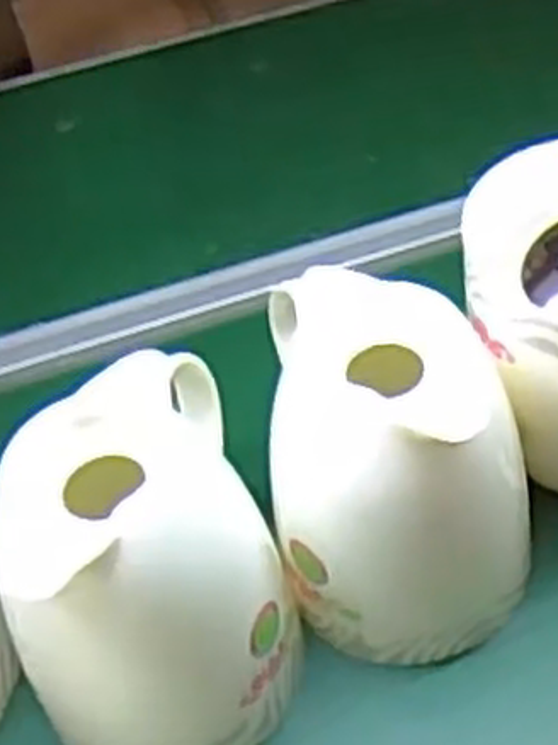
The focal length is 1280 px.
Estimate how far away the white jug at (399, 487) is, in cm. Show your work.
Edges: (397, 279), (402, 663)
Real size ≈ 21.4 cm
Size in pixels = √((402 − 397)² + (663 − 279)²) = 384 px
Depth = focal length × real size ÷ size in pixels = 1280 × 21.4 ÷ 384 = 71.3 cm
